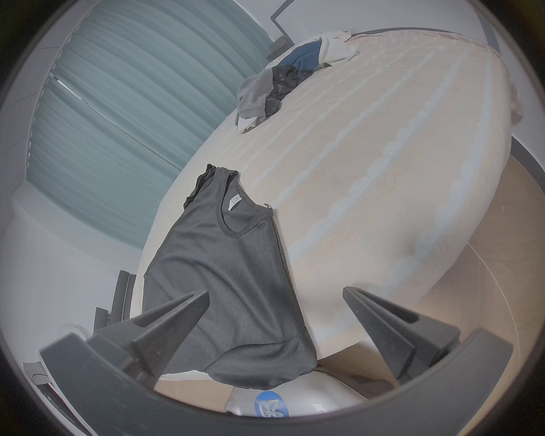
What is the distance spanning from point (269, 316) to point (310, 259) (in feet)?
0.220

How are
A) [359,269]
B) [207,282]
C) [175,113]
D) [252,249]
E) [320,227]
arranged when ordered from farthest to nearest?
1. [175,113]
2. [207,282]
3. [252,249]
4. [320,227]
5. [359,269]

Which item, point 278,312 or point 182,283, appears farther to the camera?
point 182,283

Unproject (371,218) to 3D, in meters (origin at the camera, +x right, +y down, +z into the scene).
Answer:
(0.085, 0.000, 0.111)

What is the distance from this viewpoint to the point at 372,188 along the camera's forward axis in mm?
120

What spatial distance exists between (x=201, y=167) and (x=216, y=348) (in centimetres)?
67.7

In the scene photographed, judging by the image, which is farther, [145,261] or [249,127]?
[145,261]

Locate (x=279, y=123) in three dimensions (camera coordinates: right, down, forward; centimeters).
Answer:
(1.6, -22.4, 31.3)

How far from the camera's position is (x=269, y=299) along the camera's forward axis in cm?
13.3

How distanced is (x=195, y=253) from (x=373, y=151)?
12.95 inches

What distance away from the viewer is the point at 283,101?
0.386m

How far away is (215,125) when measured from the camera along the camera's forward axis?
1316 mm

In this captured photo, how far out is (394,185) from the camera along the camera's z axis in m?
0.107

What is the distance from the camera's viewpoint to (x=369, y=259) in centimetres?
10.1

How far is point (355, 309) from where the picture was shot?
0.241 feet

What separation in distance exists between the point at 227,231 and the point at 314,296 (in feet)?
0.538

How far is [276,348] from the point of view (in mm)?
108

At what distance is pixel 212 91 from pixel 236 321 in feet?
5.733

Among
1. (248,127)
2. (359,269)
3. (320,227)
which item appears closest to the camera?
(359,269)

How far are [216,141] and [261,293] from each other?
0.831 m

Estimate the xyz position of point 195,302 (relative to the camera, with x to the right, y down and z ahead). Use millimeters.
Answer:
(-46, 50, 75)

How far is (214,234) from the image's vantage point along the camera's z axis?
0.253 m

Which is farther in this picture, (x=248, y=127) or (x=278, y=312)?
(x=248, y=127)
